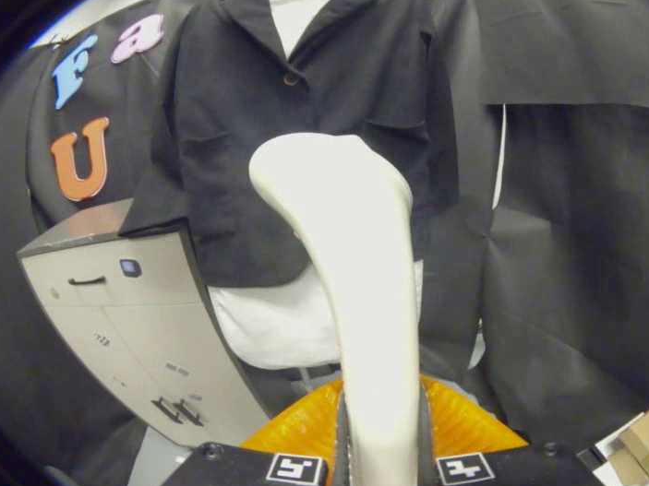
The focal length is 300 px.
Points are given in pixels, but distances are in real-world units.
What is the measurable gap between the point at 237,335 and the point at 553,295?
2.767 feet

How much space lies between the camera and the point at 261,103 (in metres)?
0.344

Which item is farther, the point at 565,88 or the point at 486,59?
the point at 486,59

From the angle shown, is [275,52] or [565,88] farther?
[565,88]

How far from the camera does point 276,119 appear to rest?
1.153 feet

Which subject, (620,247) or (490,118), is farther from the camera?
(490,118)

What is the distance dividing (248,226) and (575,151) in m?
0.748

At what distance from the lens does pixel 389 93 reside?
0.360 metres

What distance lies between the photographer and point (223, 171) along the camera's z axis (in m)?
0.362

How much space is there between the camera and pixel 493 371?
902 mm

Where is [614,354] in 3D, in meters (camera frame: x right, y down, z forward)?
(0.731, 0.332, 0.430)

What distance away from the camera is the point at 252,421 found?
0.625 m

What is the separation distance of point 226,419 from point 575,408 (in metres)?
1.048

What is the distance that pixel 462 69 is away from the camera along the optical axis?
2.484ft

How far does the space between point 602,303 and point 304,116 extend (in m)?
0.821

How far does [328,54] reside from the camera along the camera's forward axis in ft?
1.095

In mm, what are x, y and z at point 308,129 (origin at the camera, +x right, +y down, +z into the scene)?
(-26, -166, 357)

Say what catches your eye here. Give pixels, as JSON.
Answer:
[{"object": "white garment steamer", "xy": [352, 293]}]
